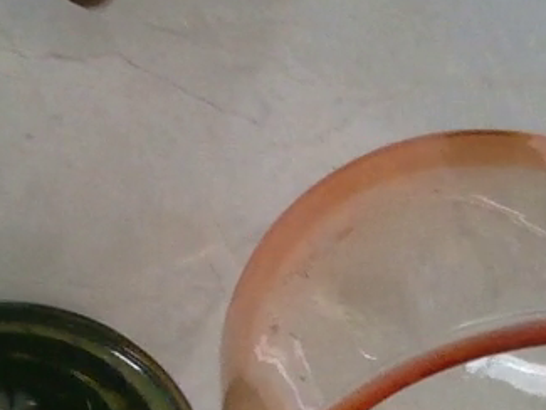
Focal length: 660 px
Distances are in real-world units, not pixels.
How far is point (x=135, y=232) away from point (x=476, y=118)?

~16.1 centimetres

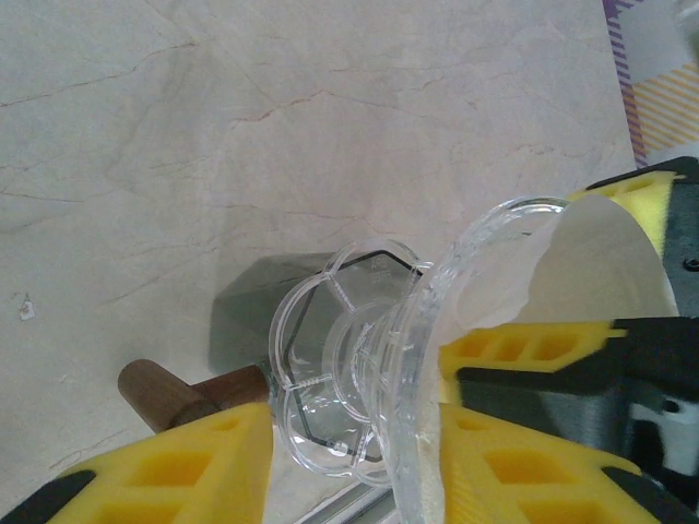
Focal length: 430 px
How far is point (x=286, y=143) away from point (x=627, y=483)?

~24.0 centimetres

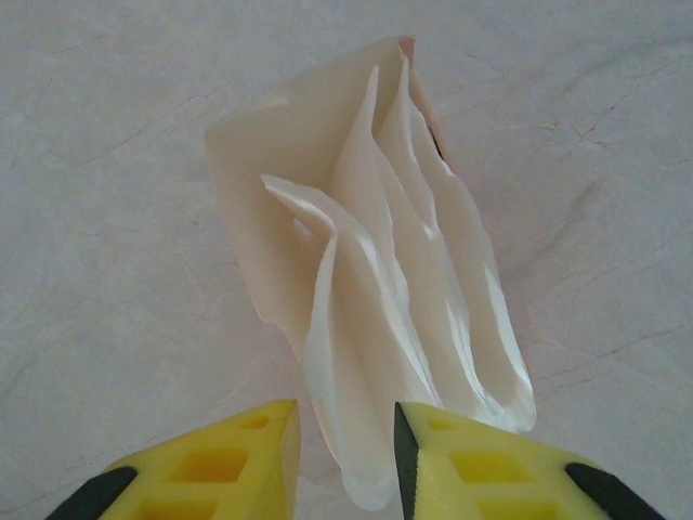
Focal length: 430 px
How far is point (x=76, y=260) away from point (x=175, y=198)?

~6.0 centimetres

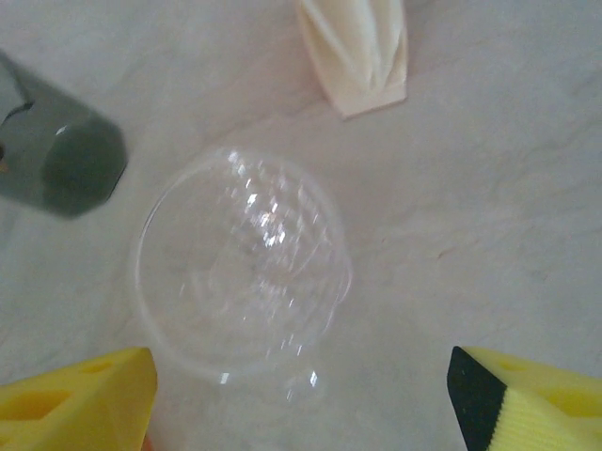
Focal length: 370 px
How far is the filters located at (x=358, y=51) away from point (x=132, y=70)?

~21.0 centimetres

